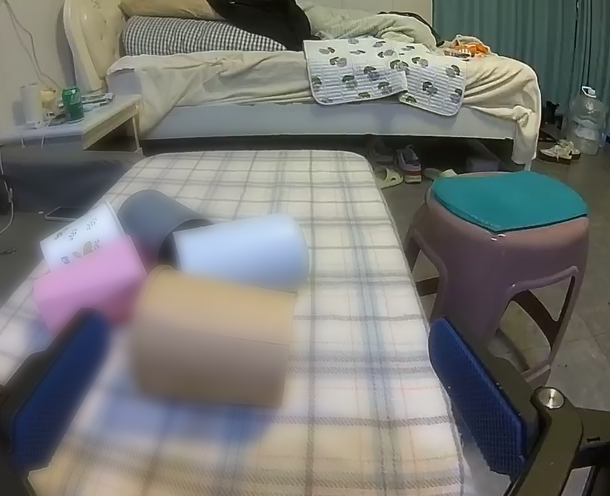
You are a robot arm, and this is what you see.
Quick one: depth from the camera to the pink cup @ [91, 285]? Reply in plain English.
The pink cup @ [91, 285] appears at a camera distance of 26.3 centimeters.

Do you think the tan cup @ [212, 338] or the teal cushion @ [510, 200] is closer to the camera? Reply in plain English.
Between the tan cup @ [212, 338] and the teal cushion @ [510, 200], the one more in the foreground is the tan cup.

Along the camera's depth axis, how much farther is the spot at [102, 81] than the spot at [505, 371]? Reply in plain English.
The camera's distance to the spot at [102, 81] is greater than its distance to the spot at [505, 371] by 136.5 centimeters.

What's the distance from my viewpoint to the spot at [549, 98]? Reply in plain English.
The spot at [549, 98] has a depth from the camera of 287.4 centimeters.

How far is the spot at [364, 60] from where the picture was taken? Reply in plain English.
From the viewpoint of this photo, the spot at [364, 60] is 140.8 centimeters away.

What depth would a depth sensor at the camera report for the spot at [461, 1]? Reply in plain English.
The camera sees the spot at [461, 1] at a depth of 247.8 centimeters.

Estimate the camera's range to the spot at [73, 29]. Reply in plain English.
Relative to the camera, the spot at [73, 29] sits at a depth of 119.8 centimeters.

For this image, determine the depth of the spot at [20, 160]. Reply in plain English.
The range from the camera to the spot at [20, 160] is 81.3 centimeters.

